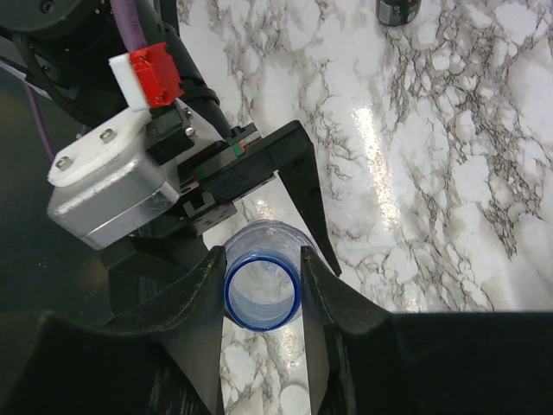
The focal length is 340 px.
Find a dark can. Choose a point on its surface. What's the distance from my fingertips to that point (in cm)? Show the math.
Where the fingertips would meet: pixel (264, 254), depth ≈ 14.9 cm
Dark can: pixel (392, 17), depth ≈ 43.2 cm
Ahead = object depth − fingertip depth = 43.2 − 14.9 = 28.3 cm
Right of the fingertips ≈ 15.2 cm
Down from the fingertips ≈ -26.6 cm
Total distance = √(ahead² + right² + down²) = √(28.3² + 15.2² + (-26.6)²) = 41.7 cm
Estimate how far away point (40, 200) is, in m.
0.567
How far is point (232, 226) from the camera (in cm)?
47.6
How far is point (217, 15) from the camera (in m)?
0.529
